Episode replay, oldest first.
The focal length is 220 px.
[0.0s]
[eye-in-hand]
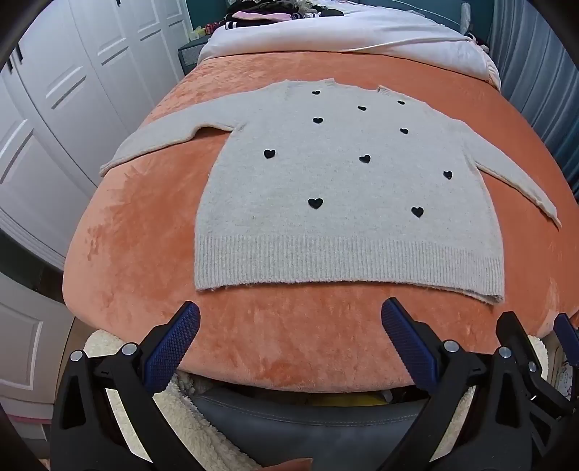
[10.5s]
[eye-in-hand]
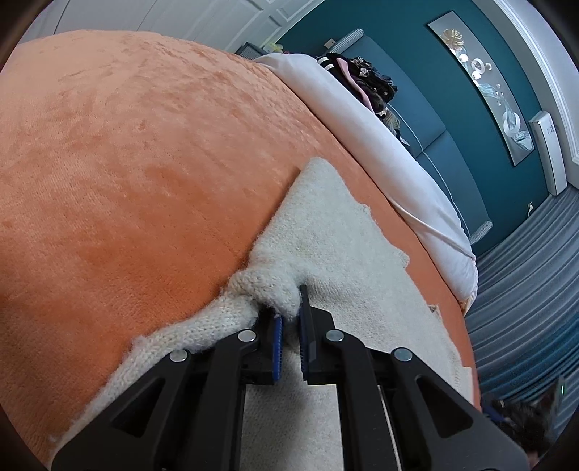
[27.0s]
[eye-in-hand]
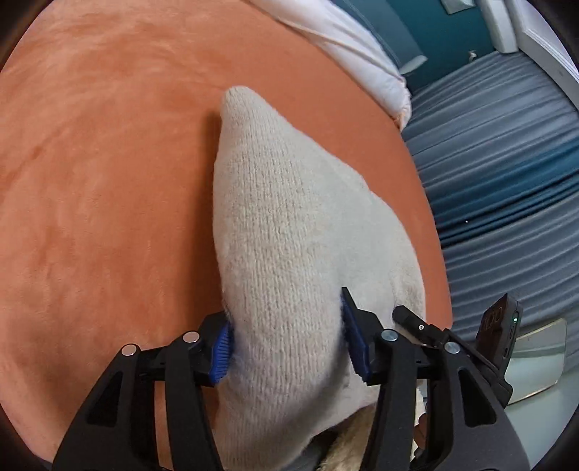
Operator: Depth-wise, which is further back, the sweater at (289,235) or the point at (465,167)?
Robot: point at (465,167)
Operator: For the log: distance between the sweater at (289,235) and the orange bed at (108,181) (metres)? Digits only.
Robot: 0.13
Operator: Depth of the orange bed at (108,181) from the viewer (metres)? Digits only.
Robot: 0.11
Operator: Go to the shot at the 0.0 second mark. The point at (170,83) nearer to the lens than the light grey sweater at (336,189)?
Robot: No
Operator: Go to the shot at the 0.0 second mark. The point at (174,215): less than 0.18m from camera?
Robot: No
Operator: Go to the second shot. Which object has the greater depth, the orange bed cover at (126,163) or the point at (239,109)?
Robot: point at (239,109)
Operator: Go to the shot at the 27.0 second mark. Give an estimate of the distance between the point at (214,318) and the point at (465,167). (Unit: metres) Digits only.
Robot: 1.90
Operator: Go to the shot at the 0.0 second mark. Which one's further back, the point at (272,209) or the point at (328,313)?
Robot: point at (272,209)
